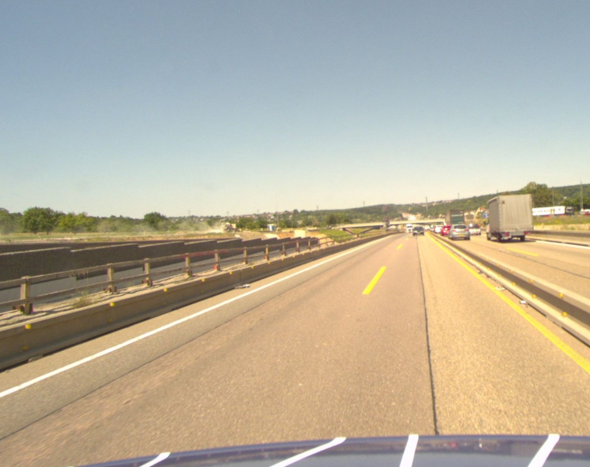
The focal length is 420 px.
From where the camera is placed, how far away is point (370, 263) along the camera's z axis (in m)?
17.4

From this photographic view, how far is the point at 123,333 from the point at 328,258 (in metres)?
15.1

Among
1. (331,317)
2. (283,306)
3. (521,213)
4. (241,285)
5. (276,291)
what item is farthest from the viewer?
(521,213)

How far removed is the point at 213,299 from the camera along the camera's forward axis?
11.4 m

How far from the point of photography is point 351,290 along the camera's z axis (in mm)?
10711

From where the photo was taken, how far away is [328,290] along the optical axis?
1103 cm

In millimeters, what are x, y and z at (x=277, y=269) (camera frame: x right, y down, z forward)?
(-457, 1330, 16280)

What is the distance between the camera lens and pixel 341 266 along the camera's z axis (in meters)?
17.0

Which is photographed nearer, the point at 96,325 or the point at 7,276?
the point at 96,325

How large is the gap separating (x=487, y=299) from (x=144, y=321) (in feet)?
22.0

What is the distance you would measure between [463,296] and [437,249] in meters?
15.9

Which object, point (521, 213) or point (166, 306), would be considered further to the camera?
point (521, 213)

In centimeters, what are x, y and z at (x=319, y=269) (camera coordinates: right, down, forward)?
(113, 143, 1716)

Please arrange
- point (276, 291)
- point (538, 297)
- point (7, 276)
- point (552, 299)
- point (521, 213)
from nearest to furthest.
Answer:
1. point (552, 299)
2. point (538, 297)
3. point (276, 291)
4. point (521, 213)
5. point (7, 276)

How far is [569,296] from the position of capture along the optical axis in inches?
299

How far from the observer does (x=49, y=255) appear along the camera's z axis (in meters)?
47.9

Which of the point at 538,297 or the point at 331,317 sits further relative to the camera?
the point at 331,317

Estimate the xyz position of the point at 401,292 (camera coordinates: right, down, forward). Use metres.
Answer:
(2.58, 1.43, 9.71)

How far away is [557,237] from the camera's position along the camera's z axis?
23144mm

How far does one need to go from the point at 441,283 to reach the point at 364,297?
8.33 feet

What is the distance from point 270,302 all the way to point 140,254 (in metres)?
53.0

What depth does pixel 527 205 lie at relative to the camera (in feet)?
79.7

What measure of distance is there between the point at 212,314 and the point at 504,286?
6349 mm
